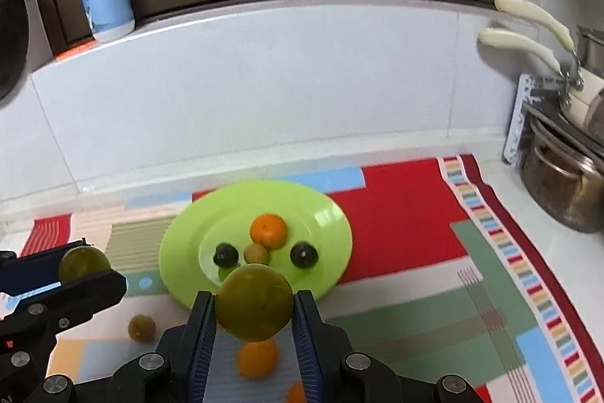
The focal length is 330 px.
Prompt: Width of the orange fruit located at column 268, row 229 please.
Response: 41mm

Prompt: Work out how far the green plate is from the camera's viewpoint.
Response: 422mm

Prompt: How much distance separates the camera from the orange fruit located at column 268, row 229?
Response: 352mm

